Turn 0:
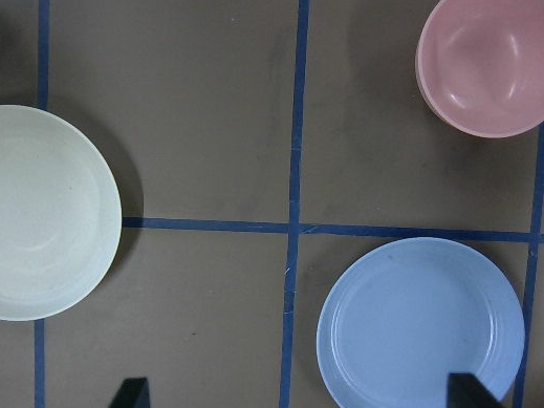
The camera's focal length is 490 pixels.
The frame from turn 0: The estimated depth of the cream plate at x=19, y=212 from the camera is 0.465 m.
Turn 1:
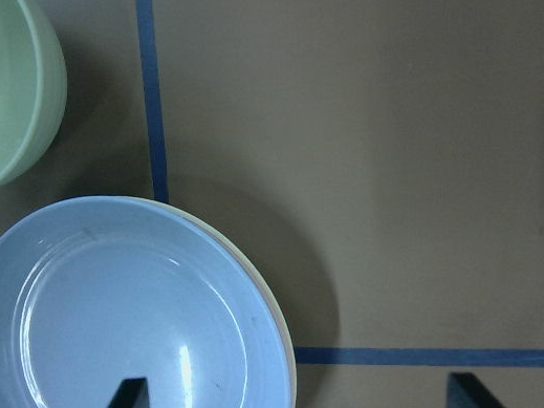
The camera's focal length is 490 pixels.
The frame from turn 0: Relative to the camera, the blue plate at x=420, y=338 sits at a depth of 0.490 m.
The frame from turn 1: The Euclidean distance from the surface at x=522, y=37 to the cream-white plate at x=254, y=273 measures 0.182 m.
